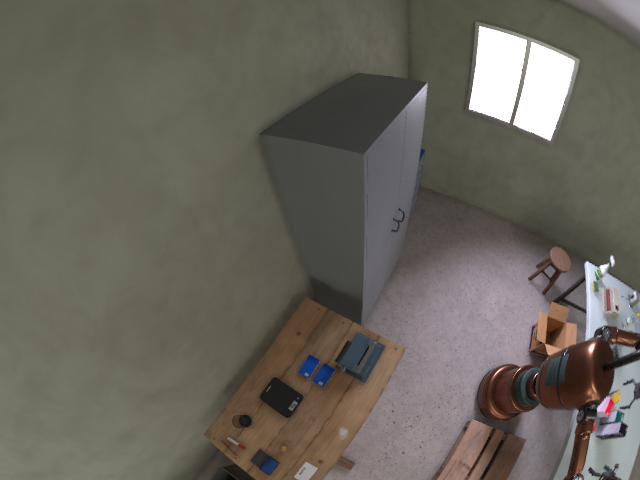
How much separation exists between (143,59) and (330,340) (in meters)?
1.547

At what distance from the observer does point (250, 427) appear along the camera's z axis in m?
1.093

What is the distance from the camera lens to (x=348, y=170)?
791mm

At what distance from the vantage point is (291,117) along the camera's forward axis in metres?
0.946

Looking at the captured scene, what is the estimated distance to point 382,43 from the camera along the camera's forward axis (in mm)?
1404

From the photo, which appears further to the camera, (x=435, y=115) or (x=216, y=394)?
(x=435, y=115)

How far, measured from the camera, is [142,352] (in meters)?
0.726

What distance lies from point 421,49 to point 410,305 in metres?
2.559

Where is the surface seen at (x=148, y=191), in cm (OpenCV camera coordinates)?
(-51.1, -14.5, 60.1)

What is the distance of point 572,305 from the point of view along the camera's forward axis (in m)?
1.585

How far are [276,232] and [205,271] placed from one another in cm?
44.7

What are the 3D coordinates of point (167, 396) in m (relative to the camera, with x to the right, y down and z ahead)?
(-0.767, 0.787, 0.894)

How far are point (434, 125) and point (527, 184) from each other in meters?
1.322

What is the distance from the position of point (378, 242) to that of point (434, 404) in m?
1.544

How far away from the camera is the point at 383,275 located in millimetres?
1929

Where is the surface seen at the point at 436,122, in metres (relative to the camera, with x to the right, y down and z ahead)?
(1.310, -1.322, 2.339)

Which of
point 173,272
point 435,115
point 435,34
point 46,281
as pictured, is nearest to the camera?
point 46,281

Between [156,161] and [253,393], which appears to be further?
[253,393]

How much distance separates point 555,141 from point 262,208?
2.838m

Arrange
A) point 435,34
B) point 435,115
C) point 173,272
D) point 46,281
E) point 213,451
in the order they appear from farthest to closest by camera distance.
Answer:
point 435,115 > point 435,34 > point 213,451 > point 173,272 > point 46,281

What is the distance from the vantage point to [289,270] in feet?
5.007

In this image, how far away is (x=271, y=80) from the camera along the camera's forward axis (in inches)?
32.25

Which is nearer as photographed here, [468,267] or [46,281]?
[46,281]
